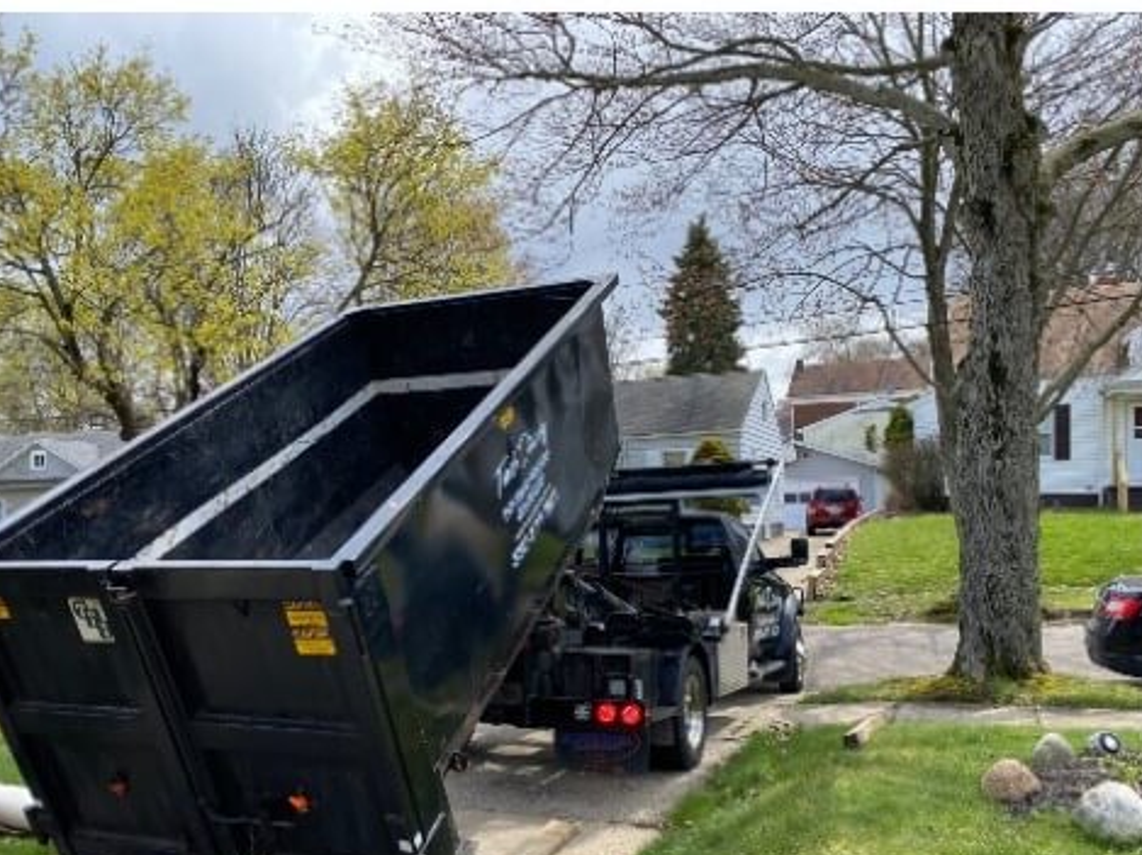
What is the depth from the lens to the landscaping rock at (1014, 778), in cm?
612.9
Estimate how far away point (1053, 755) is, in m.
6.551
